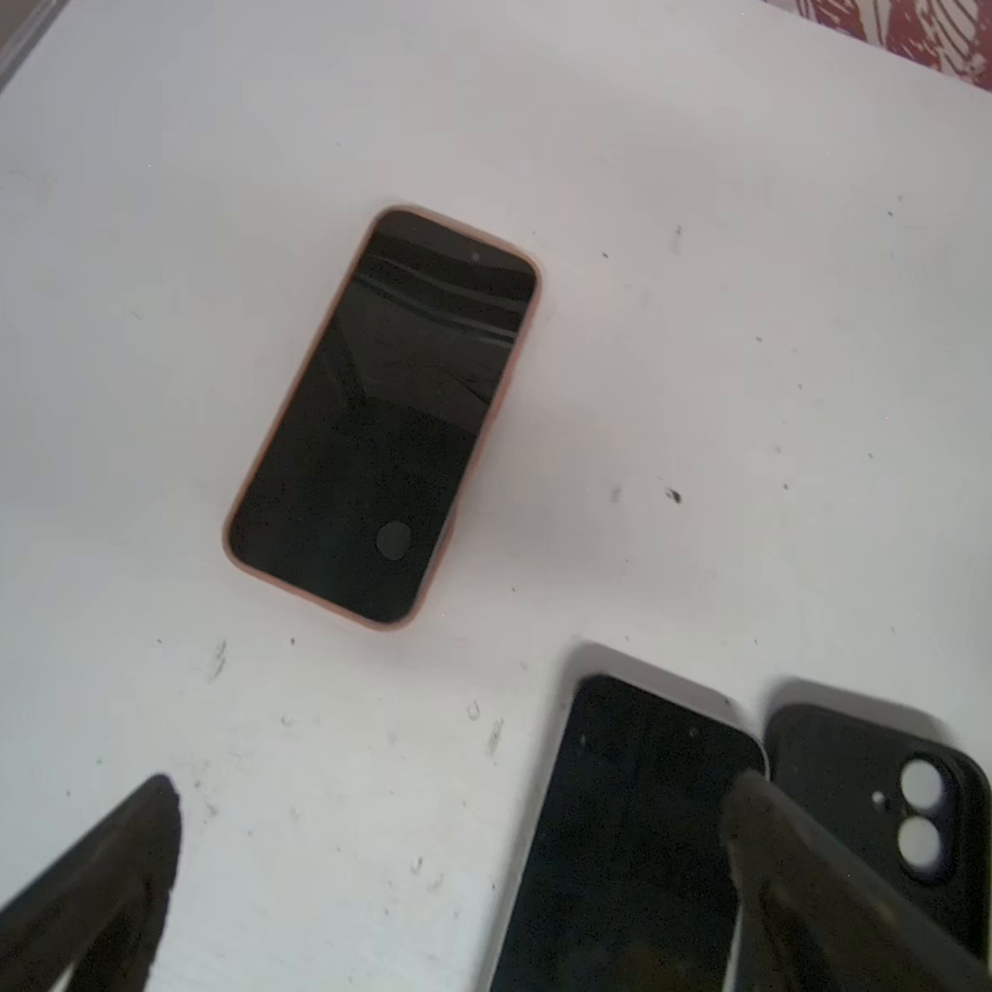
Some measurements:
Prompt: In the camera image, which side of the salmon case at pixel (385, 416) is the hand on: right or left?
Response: right

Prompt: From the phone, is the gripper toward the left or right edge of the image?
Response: left

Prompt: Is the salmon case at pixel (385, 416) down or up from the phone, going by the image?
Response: up

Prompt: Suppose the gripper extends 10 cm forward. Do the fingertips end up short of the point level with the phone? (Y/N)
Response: N

